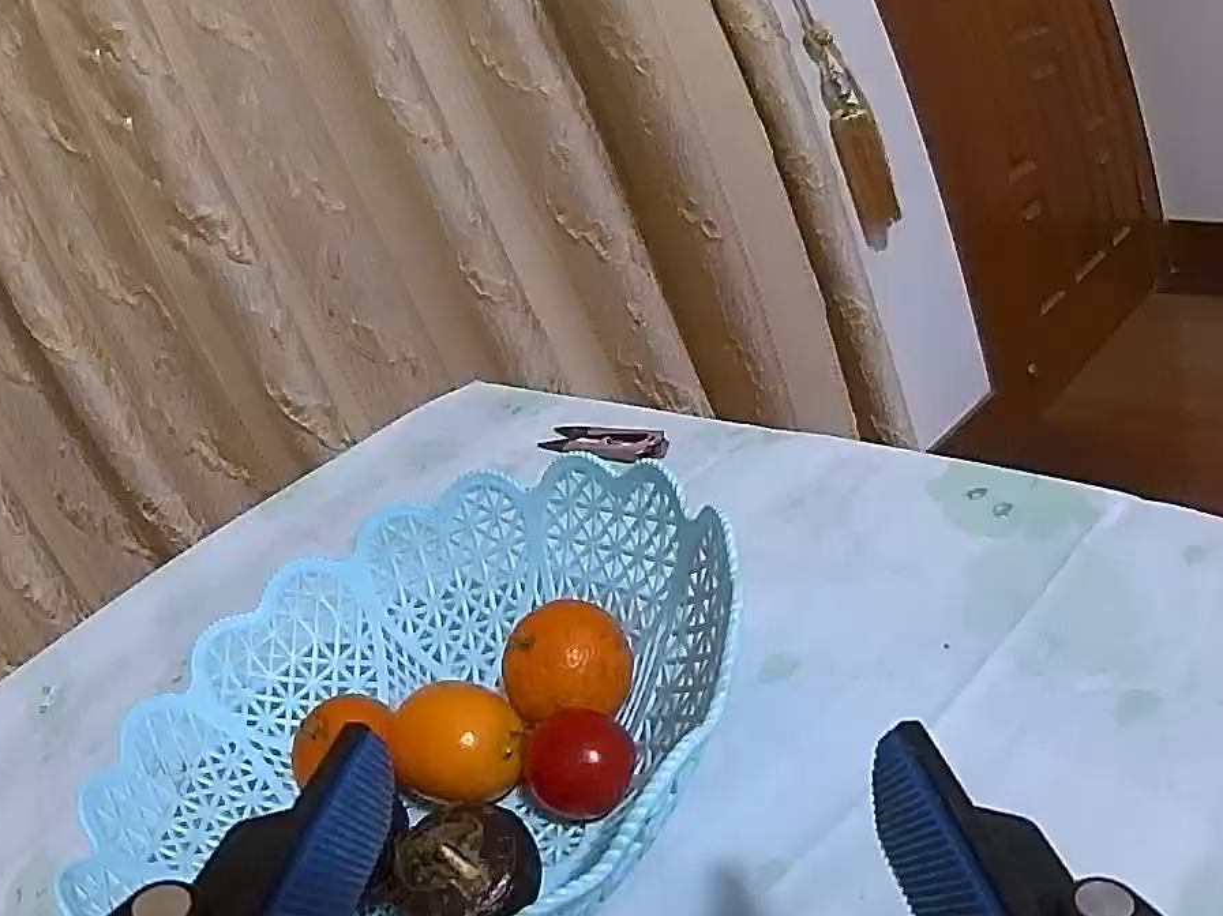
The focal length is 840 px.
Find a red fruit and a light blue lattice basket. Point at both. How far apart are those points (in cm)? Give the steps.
Red fruit: at (577, 770), depth ≈ 20.2 cm
Light blue lattice basket: at (432, 585), depth ≈ 30.0 cm
Difference in the image plane ≈ 7.0 cm
Depth difference = 30.0 - 20.2 = 9.8 cm
Straight-line distance = sqrt(difference in the image plane^2 + depth difference^2) = sqrt(7.0^2 + 9.8^2) = 12.0 cm
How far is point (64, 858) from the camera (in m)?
0.291
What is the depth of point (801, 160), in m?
0.893
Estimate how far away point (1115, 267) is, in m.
1.732
